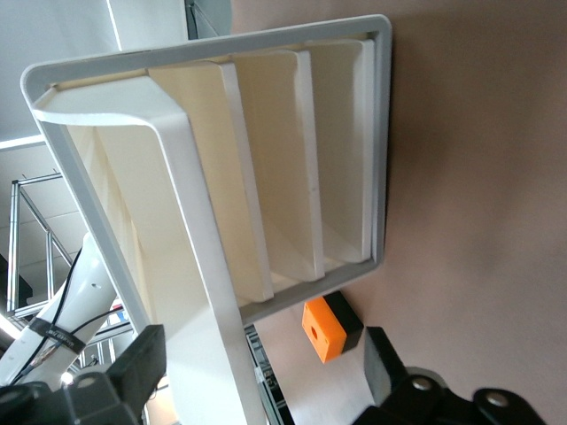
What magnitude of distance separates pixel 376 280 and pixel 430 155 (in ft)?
0.660

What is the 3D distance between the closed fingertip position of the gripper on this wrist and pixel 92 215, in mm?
179

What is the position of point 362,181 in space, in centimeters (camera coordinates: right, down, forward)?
(8.5, -3.8, 38.3)

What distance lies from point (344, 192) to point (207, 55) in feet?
0.739

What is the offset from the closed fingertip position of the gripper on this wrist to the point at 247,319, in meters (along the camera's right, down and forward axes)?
(-0.033, 0.052, 0.216)

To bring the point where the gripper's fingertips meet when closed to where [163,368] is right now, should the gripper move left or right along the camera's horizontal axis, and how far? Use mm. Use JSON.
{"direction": "left", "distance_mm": 44}

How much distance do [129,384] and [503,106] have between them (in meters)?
0.278

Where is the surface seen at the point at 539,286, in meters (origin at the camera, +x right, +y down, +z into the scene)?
(0.188, 0.052, 0.253)

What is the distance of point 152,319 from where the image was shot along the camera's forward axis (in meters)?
0.324

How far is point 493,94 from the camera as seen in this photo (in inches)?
9.66

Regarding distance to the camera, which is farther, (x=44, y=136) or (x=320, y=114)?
(x=320, y=114)

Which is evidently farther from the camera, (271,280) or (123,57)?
(271,280)

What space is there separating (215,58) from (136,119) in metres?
0.142

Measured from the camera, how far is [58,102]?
194 mm

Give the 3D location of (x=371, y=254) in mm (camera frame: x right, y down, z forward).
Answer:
(107, 48, 431)

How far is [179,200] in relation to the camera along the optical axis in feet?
0.476

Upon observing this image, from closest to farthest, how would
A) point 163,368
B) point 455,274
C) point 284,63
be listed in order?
point 163,368 < point 284,63 < point 455,274

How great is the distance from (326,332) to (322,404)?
0.420 meters

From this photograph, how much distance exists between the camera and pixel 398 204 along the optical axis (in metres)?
0.376

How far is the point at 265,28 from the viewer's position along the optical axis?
1.823 feet

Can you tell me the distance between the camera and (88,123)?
166 mm

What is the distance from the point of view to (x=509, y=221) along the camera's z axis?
0.855 ft

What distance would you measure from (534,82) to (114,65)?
0.274 meters

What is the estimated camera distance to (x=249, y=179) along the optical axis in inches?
12.39

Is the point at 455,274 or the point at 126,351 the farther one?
the point at 455,274

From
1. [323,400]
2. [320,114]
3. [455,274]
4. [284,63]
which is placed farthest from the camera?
[323,400]

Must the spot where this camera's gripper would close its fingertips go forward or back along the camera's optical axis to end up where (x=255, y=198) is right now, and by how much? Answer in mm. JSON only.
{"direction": "forward", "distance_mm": 161}
